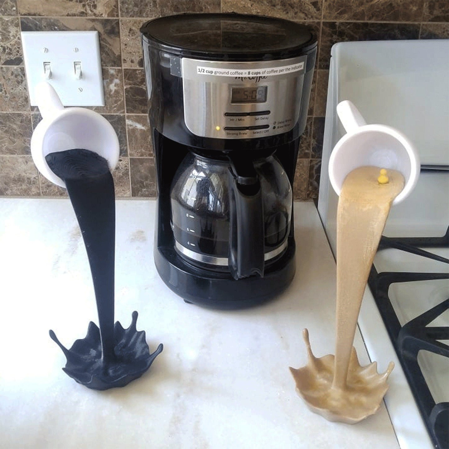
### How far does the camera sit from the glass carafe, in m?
0.998

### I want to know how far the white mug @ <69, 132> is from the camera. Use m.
0.880

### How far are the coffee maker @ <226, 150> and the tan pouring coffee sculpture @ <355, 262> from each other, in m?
0.213

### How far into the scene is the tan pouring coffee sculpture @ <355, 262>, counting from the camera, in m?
0.864

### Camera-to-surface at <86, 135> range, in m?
0.891

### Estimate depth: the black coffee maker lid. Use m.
0.986

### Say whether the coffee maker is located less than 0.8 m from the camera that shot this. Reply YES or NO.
NO

